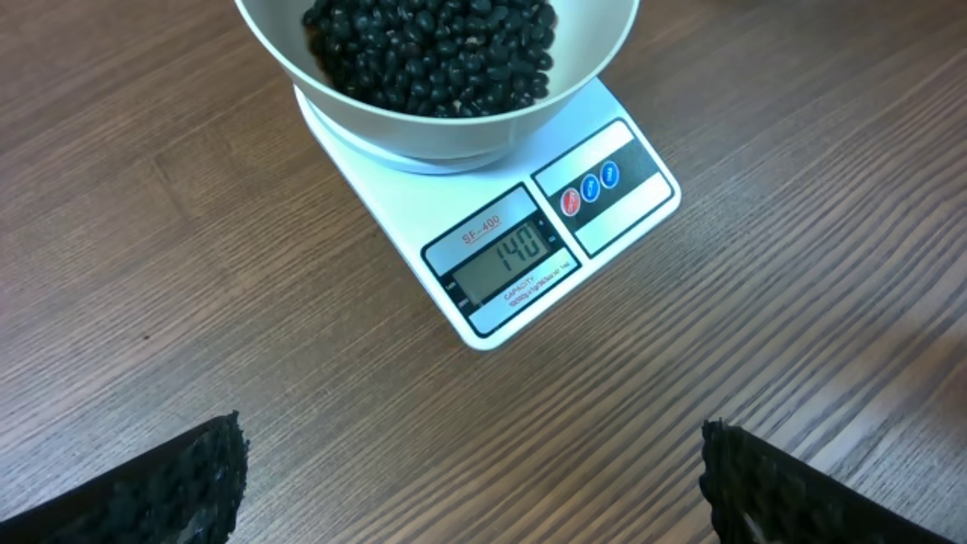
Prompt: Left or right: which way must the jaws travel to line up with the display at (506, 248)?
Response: right

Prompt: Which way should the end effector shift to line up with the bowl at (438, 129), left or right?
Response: left

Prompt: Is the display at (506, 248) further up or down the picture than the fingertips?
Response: up

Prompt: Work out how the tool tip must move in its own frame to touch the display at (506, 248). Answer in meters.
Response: right by 0.011 m, then down by 0.028 m, then forward by 0.162 m

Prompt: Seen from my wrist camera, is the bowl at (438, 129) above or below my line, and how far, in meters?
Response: up by 0.041 m

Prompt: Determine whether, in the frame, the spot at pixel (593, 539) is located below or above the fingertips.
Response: below

